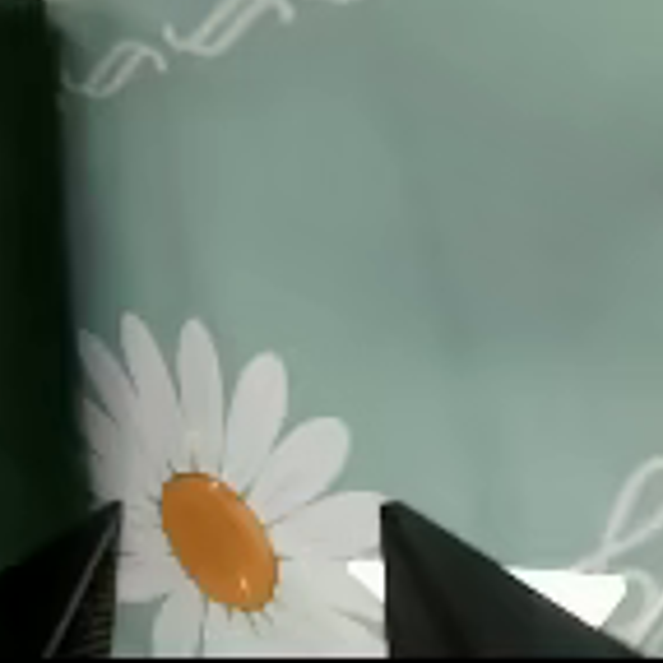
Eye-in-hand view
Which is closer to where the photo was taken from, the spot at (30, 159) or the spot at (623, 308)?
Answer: The spot at (623, 308).
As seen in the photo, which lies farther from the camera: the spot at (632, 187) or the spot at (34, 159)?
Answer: The spot at (34, 159).
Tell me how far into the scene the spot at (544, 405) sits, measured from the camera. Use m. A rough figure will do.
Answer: 0.20 m.
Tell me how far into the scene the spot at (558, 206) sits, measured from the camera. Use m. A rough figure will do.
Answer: 0.19 m.
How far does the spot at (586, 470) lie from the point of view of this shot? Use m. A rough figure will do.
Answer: 0.20 m.
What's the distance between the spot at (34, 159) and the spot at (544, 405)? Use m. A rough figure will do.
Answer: 0.13 m.
